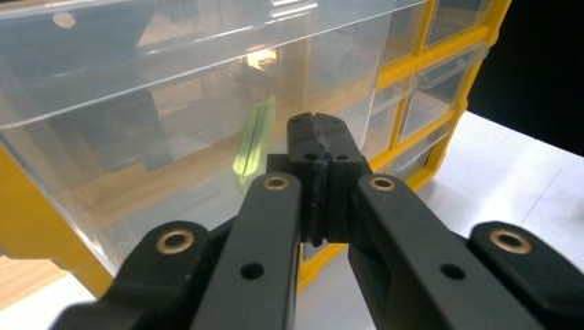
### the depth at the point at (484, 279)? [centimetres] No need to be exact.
Depth: 5 centimetres.

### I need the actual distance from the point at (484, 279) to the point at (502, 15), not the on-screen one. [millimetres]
~326 millimetres

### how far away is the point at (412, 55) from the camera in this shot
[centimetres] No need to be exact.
The point at (412, 55) sits about 23 centimetres away.

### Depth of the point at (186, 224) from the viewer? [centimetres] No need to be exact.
The depth is 7 centimetres.

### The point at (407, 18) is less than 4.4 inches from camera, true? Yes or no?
No.

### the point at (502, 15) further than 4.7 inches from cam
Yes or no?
Yes.

